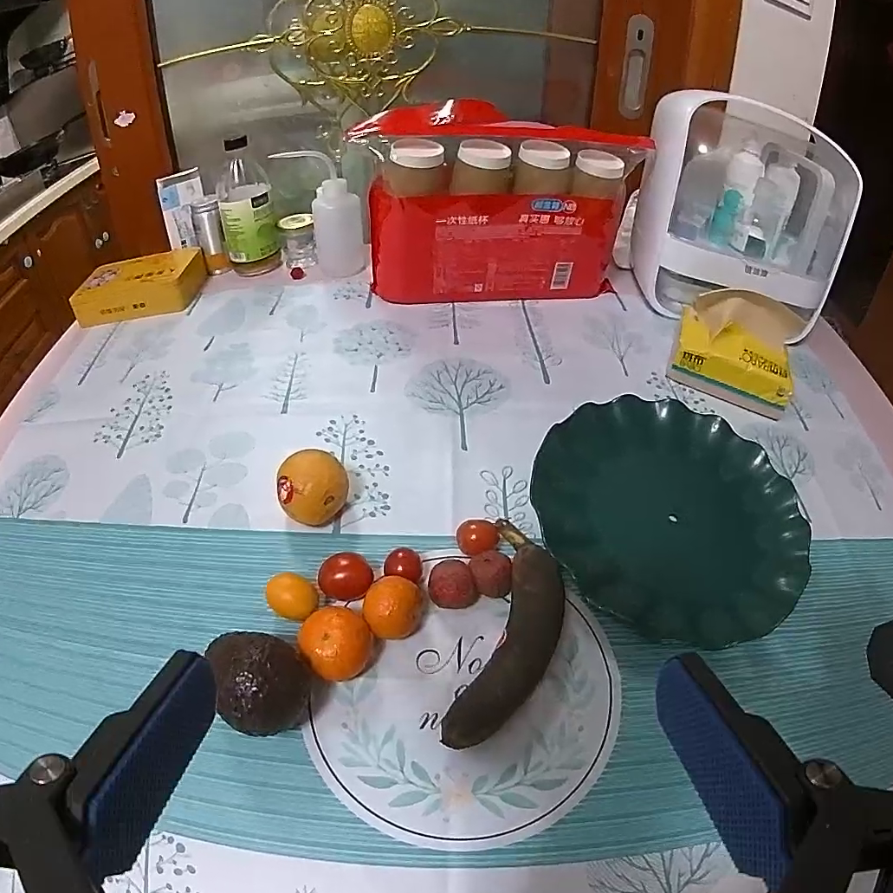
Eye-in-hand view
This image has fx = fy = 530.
To stretch a string straight from the camera to one object, which needs the shorter string, the red package or the dark avocado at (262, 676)? the dark avocado
Always grabbing the leftmost remaining item in view, which of the dark avocado or the red package gets picked second? the red package
